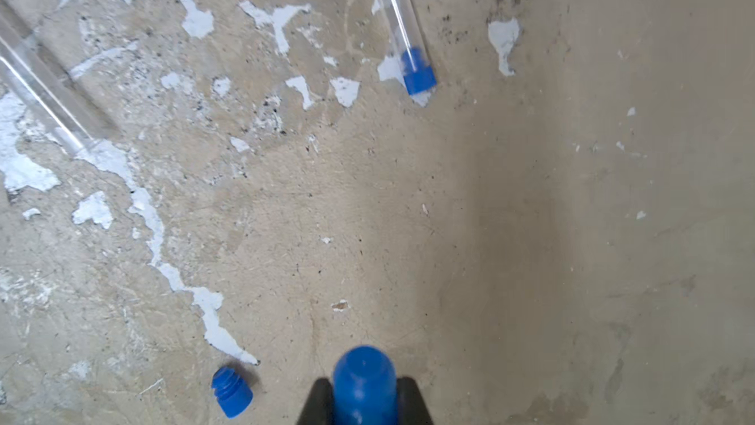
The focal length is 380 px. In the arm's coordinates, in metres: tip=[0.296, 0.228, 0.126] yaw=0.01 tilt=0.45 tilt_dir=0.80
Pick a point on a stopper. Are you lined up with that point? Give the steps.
Stopper: pixel (365, 411)
Going straight down, the gripper lands at: (362, 401)
Gap right in the image ≈ -0.005 m
Gap up in the image ≈ 0.009 m (as if seen from straight overhead; perspective puts the point's pixel below the landing spot)
Image right, in the arm's axes = (cos(yaw), sin(yaw)) = (cos(0.01), sin(0.01)) = (1.000, 0.010)
Image up, in the arm's axes = (-sin(yaw), cos(yaw)) = (-0.010, 1.000)
Move = gap right · image right + gap up · image up = -0.005 · (1.000, 0.010) + 0.009 · (-0.010, 1.000) = (-0.005, 0.009) m
Goal = tip + move = (0.296, 0.228) + (-0.005, 0.009) = (0.291, 0.237) m
Length of the move = √((-0.005)² + 0.009²) = 0.010 m
Lined up (within 0.02 m)? 0.010 < 0.02, so yes
